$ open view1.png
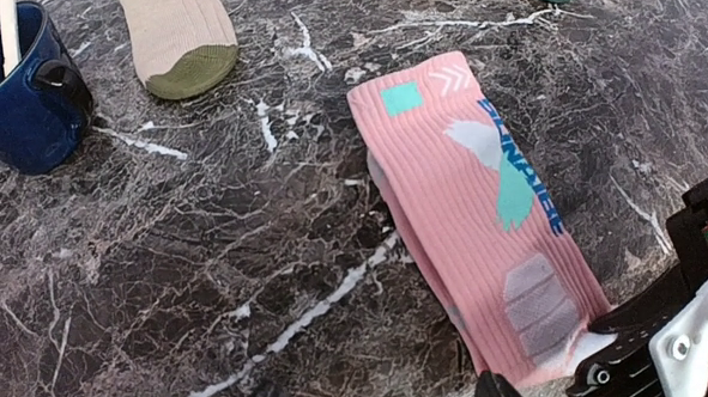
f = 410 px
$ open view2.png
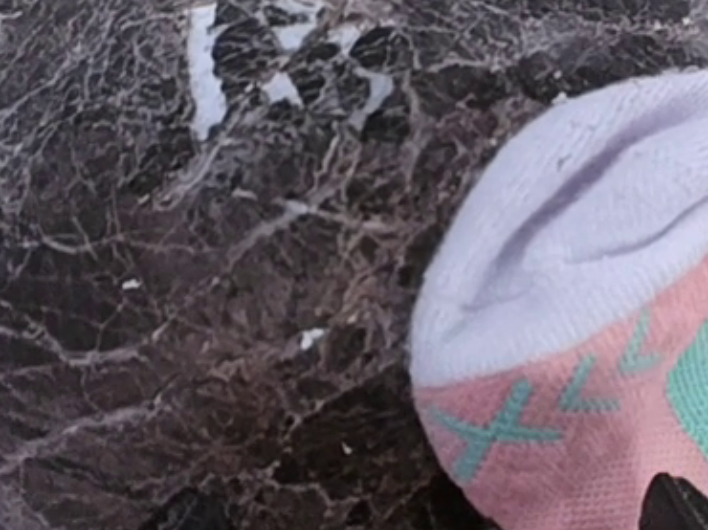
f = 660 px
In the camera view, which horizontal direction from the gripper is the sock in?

Right

